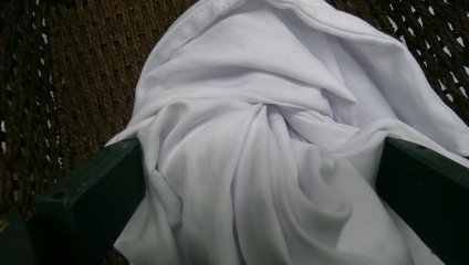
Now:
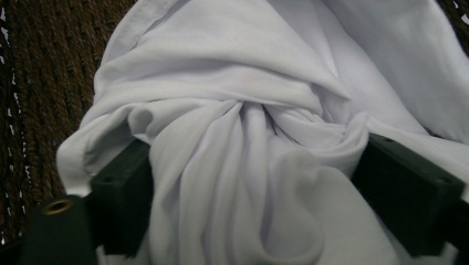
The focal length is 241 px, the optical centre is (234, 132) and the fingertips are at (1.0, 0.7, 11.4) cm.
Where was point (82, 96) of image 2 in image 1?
[113, 97]
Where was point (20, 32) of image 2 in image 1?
[57, 38]
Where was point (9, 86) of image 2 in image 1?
[48, 85]
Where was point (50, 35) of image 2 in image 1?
[86, 42]
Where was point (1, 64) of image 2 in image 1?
[42, 65]
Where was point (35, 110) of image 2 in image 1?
[69, 108]
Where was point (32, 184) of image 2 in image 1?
[63, 174]
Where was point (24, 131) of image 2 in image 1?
[59, 126]
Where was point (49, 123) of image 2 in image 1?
[81, 119]
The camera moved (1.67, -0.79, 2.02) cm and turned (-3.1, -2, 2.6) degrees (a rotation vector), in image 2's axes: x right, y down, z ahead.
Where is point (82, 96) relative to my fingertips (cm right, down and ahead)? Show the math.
Same point in image 1: (113, 97)
Lens distortion: small
With the camera's turn undone = (113, 97) rotated by (3.1, 2, -2.6) degrees = (121, 90)
Shift in x = 121 − 82 = 39 px
Pixels from centre = 121 − 234 = -113 px
Depth = (focal length × move right − pixels from centre × move ahead) / shift = (241 × 1.67 − (-113) × 2.02) / 39 = (402.47 − (-228.26)) / 39 = 630.73 / 39 = 16.2 cm
Right of the camera ≈ -10.4 cm
Down from the camera ≈ -2.5 cm
From the fingertips = (right, down, depth) − fingertips = (-10.4, -2.5, 16.2) − (1.0, 0.7, 11.4) = (-11.4, -3.2, 4.8) cm
Between the fingers? no
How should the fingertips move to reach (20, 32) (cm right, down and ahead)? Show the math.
Same point in image 1: (57, 38)
Lens distortion: small
With the camera's turn undone = (57, 38) rotated by (3.1, 2, -2.6) degrees = (62, 33)
Shift in x = 62 − 20 = 42 px
Pixels from centre = 62 − 234 = -172 px
Depth = (focal length × move right − pixels from centre × move ahead) / shift = (241 × 1.67 − (-172) × 2.02) / 42 = (402.47 − (-347.44)) / 42 = 749.91 / 42 = 17.9 cm
Right of the camera ≈ -16.1 cm
Down from the camera ≈ -7.5 cm
From the fingertips = (right, down, depth) − fingertips = (-16.1, -7.5, 17.9) − (1.0, 0.7, 11.4) = (-17.1, -8.2, 6.5) cm
Between the fingers? no
